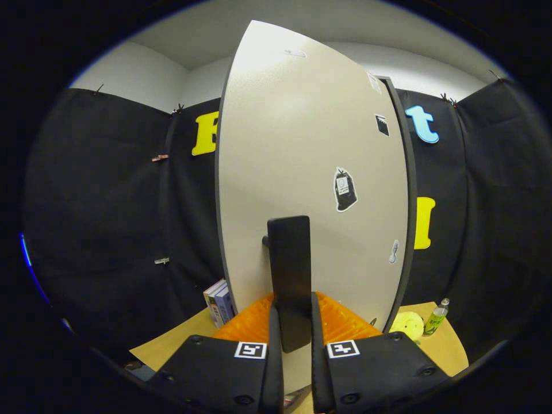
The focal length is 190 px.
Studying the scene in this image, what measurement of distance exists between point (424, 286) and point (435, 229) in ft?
1.293

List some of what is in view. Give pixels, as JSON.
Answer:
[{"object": "pale cabinet door", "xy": [304, 172]}, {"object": "dark upright handle", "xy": [290, 276]}]

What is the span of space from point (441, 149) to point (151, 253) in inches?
67.21

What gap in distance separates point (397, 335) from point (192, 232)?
1031mm

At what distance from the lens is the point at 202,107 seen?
92.0 centimetres

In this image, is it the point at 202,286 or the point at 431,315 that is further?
the point at 202,286

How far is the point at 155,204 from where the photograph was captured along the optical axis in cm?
92.7

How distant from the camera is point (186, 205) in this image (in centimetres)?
94.4

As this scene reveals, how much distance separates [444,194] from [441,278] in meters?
0.563

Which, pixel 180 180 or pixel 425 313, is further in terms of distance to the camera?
pixel 180 180

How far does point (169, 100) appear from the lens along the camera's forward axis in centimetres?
98.1

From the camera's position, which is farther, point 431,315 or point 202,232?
point 202,232

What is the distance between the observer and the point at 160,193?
3.124 ft

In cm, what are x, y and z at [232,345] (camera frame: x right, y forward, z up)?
(-2.3, 6.4, -7.3)

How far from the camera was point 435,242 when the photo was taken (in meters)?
0.710

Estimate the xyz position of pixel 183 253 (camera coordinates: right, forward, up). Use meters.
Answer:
(-0.539, 0.958, -0.297)

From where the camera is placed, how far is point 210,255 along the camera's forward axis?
0.934 m

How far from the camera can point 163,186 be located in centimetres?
95.6
